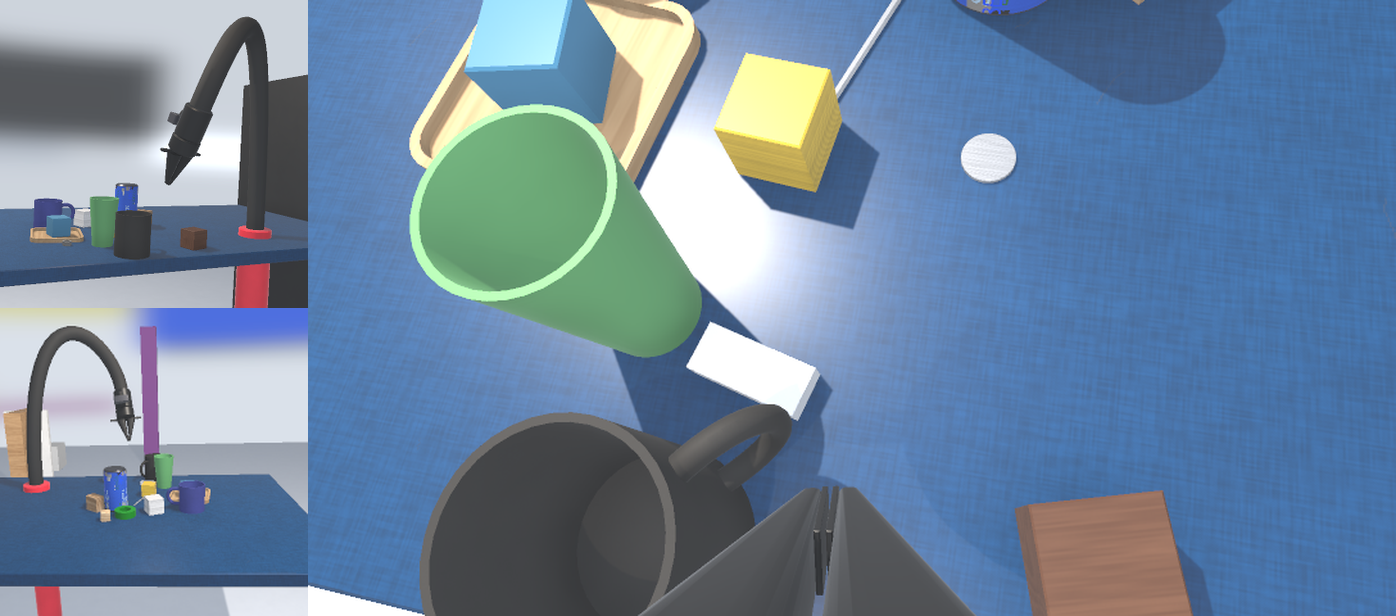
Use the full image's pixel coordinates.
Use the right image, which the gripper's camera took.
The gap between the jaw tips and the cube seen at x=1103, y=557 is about 12.9 cm.
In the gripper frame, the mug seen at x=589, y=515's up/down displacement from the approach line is 6.6 cm down.
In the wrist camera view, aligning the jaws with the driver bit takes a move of 0.4 cm right and 14.4 cm up.
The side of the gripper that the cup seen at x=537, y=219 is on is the left.
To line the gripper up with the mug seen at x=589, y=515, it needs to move 11.1 cm left.
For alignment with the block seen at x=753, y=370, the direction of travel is left.
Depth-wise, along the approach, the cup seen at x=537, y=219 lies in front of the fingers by 13.6 cm.
